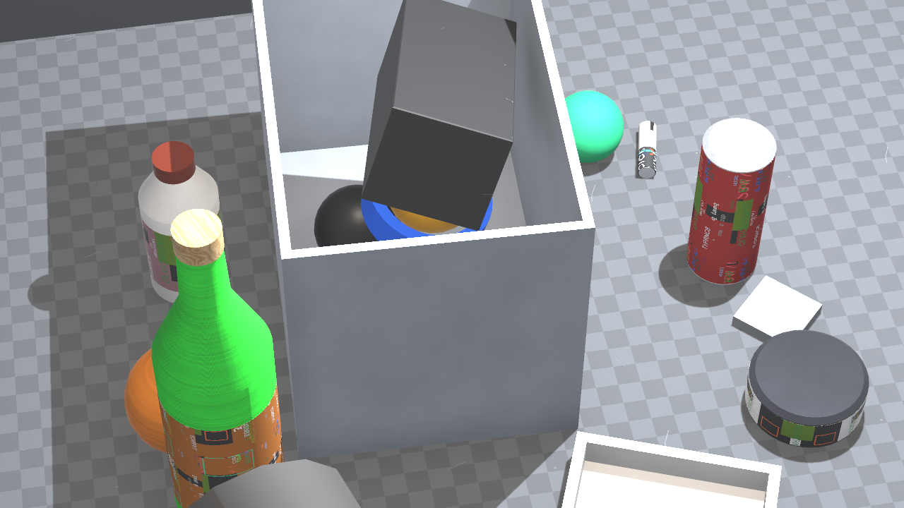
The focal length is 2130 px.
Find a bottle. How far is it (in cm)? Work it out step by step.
Pixel: (212, 369)
Edges: (152, 364), (271, 345)
Span in pixels = sqrt((271 - 152)^2 + (364 - 345)^2) = 121 px
True span ≈ 7.4 cm
Depth = focal length * true span / span in pixels = 2130 * 7.4 / 121 = 130.3 cm
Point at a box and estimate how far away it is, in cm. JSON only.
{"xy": [442, 112], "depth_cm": 140.1}
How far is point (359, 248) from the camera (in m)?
1.344
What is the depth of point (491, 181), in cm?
141.8
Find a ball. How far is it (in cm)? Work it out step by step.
Pixel: (595, 125)
Edges: (589, 90), (605, 158)
Span in pixels = sqrt((605 - 589)^2 + (158 - 90)^2) = 70 px
True span ≈ 5.4 cm
Depth = focal length * true span / span in pixels = 2130 * 5.4 / 70 = 164.3 cm
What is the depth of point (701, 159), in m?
1.533
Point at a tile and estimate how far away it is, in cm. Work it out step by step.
Pixel: (775, 310)
Edges: (747, 298), (806, 329)
Span in pixels = sqrt((806 - 747)^2 + (329 - 298)^2) = 67 px
True span ≈ 5.0 cm
Depth = focal length * true span / span in pixels = 2130 * 5.0 / 67 = 159.0 cm
